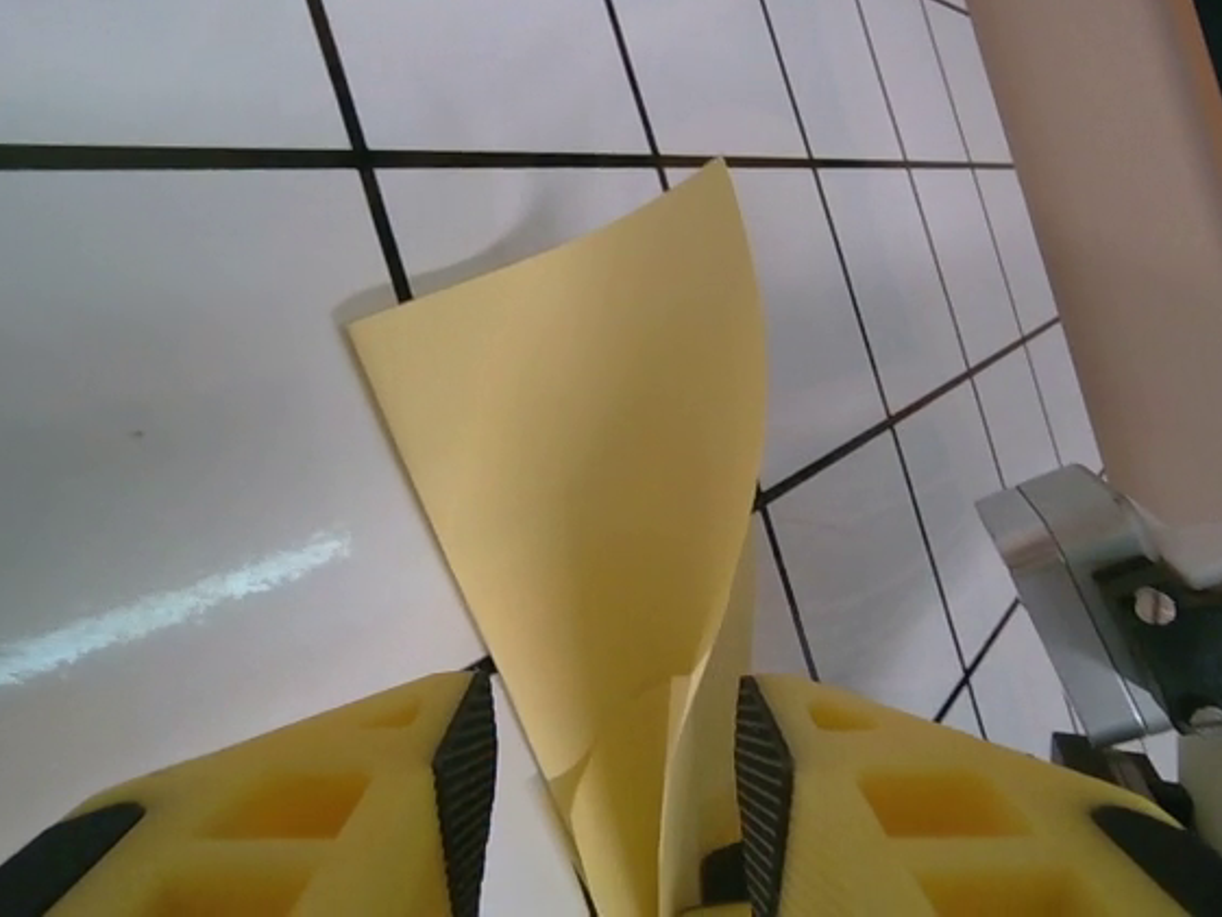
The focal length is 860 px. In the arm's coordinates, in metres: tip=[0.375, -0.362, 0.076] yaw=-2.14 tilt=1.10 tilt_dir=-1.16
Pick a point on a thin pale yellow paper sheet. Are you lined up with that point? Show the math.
Thin pale yellow paper sheet: at (571, 395)
Spot straight below the gripper: (302, 717)
Gap right in the image ≈ 0.053 m
Gap up in the image ≈ 0.069 m
Image right, in the arm's axes = (cos(yaw), sin(yaw)) = (cos(-2.14), sin(-2.14)) = (-0.539, -0.842)
Image up, in the arm's axes = (-sin(yaw), cos(yaw)) = (0.842, -0.539)
Move = gap right × image right + gap up × image up = 0.053 × (-0.539, -0.842) + 0.069 × (0.842, -0.539) = (0.030, -0.082) m
Goal = tip + move = (0.375, -0.362) + (0.030, -0.082) = (0.405, -0.444) m
Distance to move = √(0.030² + (-0.082)²) = 0.087 m
Lined up (within 0.02 m)? 0.087 ≥ 0.02, so no
